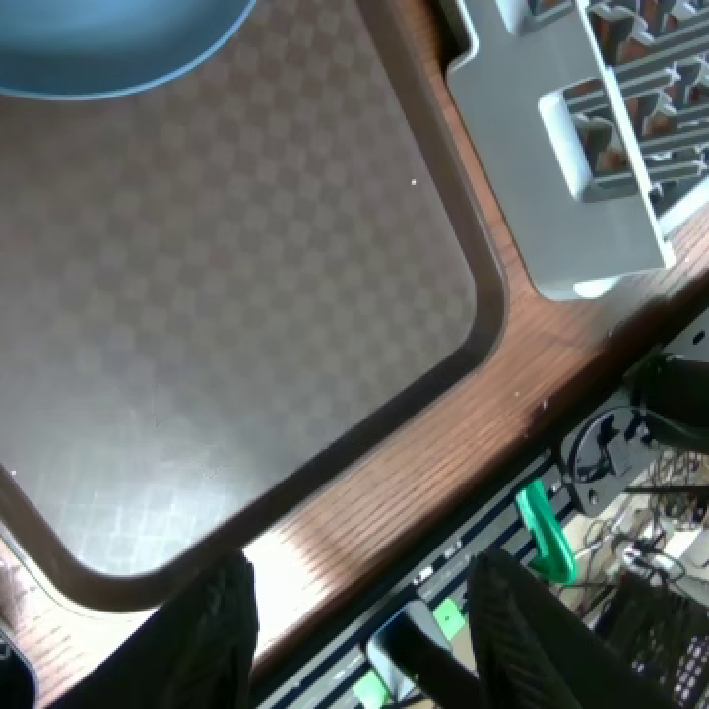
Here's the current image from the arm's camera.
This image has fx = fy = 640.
- the black tray @ x=160, y=284 lateral displacement relative to the gripper: Left: 94 millimeters.
- Cam-frame gripper up/down to face the light-blue cup: Up.
- the light-blue cup horizontal side vs hand: Left.
